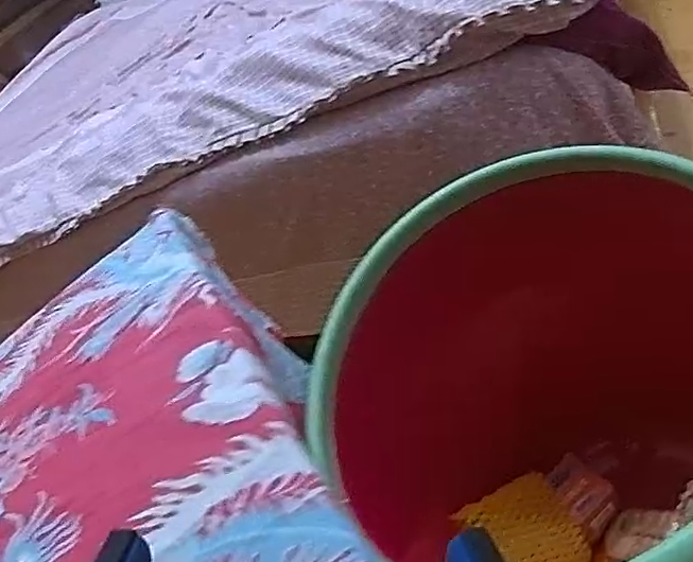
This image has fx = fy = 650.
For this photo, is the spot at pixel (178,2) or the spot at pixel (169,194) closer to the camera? The nearer one is the spot at pixel (169,194).
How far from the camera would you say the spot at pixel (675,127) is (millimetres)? The depth is 1179 millimetres.
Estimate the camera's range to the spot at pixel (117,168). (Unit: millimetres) 943 millimetres, roughly.
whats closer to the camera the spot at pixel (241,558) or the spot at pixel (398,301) Pretty sure it's the spot at pixel (241,558).
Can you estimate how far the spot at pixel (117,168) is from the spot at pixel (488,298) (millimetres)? I'd say 734 millimetres.
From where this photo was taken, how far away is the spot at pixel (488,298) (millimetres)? Roughly 377 millimetres from the viewpoint.
